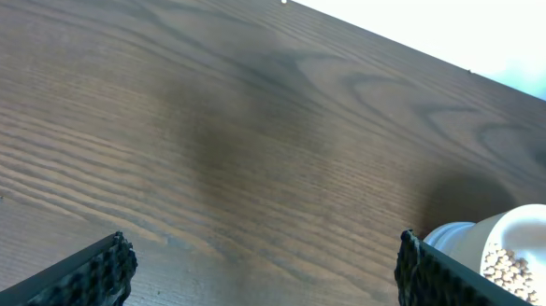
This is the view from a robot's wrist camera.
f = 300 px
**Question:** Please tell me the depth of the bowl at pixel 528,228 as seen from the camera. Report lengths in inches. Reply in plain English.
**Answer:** Estimated at 12.1 in.

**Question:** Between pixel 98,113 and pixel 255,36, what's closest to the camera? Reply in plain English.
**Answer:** I'd say pixel 98,113.

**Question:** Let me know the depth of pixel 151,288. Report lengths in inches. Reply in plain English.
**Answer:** About 10.9 in from the camera.

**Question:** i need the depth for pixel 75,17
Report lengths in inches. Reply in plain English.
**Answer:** Close to 13.4 in.

